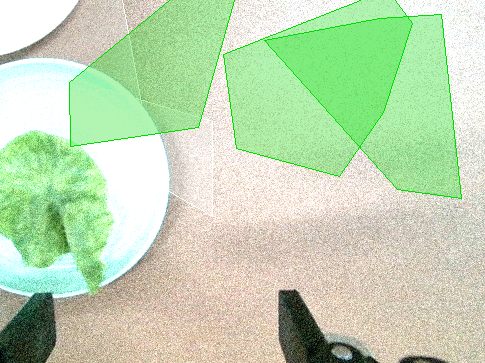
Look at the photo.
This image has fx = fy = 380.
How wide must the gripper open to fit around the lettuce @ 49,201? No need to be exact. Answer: 13 cm
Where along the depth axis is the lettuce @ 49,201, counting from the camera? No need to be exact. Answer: 32 cm
